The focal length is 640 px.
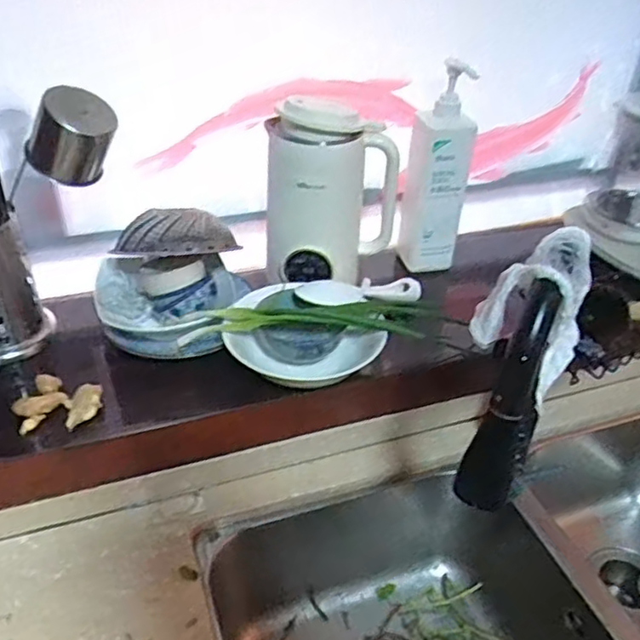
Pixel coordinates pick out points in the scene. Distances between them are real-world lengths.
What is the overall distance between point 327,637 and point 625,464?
525mm

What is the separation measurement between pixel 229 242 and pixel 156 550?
0.361m

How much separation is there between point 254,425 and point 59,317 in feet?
0.992

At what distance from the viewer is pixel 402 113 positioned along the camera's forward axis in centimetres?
84.8

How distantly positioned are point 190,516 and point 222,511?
0.039 meters

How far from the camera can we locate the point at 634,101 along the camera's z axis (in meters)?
0.886

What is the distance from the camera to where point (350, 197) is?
30.67 inches

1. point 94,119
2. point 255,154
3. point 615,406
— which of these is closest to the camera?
point 94,119

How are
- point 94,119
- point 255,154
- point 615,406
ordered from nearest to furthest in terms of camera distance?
point 94,119 → point 255,154 → point 615,406

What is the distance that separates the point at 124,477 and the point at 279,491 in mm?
185

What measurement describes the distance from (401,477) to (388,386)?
11.9 cm

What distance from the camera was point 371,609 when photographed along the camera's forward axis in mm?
847

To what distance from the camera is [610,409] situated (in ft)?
3.478

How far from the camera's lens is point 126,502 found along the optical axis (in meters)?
0.722

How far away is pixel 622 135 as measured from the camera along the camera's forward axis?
0.906 meters

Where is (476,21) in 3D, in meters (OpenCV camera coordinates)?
(0.229, -0.438, 0.936)

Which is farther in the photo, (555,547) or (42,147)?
(555,547)

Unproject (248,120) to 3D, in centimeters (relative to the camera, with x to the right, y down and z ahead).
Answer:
(-8.6, -24.2, 77.4)

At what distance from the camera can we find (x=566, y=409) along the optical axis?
84.7 centimetres

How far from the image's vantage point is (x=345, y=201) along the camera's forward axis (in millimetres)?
781

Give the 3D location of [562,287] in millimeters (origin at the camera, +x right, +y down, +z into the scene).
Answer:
(187, -25, 493)

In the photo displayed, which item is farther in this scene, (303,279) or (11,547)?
(303,279)

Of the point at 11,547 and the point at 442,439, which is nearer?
the point at 11,547
